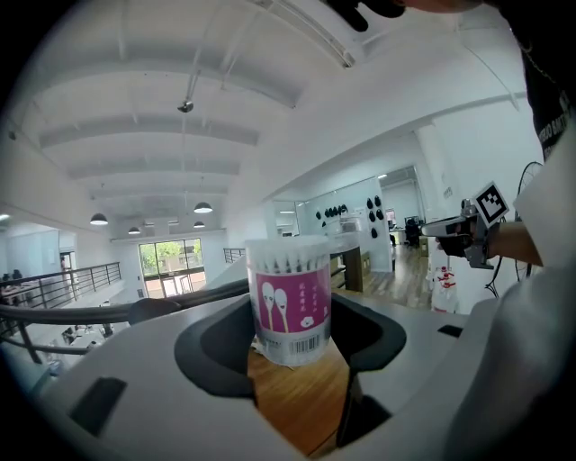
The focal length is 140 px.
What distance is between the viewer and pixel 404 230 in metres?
4.868

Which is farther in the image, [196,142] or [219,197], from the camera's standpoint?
[219,197]

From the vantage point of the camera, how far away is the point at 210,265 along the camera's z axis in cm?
554.1

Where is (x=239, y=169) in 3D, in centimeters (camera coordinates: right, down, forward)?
(-154.2, -189.4, 395.9)

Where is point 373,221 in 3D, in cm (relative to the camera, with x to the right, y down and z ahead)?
(205.0, -20.9, 300.2)

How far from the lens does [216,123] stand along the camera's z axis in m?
2.197

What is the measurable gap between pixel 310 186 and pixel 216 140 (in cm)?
304.2

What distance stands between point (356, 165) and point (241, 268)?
11.712 feet

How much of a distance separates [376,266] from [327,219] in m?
1.900

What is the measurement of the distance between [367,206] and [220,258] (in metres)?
6.095

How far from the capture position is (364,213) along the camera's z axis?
3164 millimetres

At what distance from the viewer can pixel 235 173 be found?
398.8 centimetres

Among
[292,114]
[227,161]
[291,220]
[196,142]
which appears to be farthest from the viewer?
[291,220]

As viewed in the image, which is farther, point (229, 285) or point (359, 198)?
point (359, 198)

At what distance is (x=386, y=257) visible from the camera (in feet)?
9.184

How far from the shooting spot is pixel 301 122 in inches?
75.23

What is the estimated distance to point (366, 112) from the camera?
1148mm

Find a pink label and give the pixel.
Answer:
[290,302]
